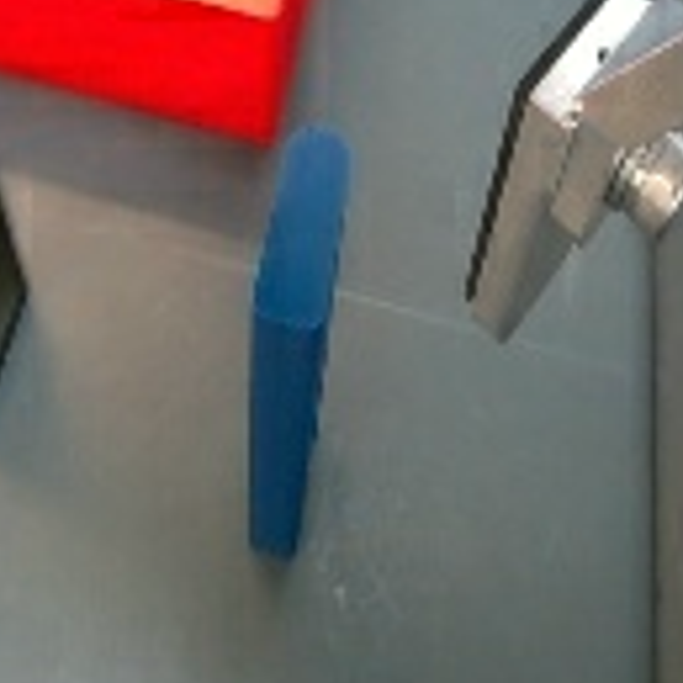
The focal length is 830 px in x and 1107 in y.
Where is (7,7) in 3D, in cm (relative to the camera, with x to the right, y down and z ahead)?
(-12.2, -9.1, 28.5)

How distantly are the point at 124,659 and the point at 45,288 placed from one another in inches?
3.91

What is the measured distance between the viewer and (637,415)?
0.280 metres

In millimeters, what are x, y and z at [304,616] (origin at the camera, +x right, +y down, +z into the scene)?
(-11, 59, 244)

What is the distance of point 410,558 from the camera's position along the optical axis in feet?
0.833

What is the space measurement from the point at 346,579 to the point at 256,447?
61 millimetres

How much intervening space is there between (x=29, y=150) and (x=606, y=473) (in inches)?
8.58

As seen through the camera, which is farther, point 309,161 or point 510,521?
point 510,521

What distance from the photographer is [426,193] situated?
0.306 meters

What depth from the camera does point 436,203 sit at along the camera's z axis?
305 millimetres

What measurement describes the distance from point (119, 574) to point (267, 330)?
10.5 centimetres

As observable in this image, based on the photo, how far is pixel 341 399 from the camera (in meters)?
0.271

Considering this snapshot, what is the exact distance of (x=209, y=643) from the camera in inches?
9.38

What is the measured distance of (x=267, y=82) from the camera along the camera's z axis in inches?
11.26

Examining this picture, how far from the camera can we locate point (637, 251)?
0.305m

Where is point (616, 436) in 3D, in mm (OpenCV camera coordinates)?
(87, 22, 276)

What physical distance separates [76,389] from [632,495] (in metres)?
0.177

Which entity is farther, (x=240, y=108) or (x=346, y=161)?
(x=240, y=108)

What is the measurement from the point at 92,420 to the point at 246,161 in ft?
0.307

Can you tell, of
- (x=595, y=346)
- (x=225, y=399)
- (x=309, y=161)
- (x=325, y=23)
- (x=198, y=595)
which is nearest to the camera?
(x=309, y=161)

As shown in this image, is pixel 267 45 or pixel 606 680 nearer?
pixel 606 680

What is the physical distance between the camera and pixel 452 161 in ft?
1.029

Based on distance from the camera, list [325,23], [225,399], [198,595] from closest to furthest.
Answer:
[198,595] → [225,399] → [325,23]
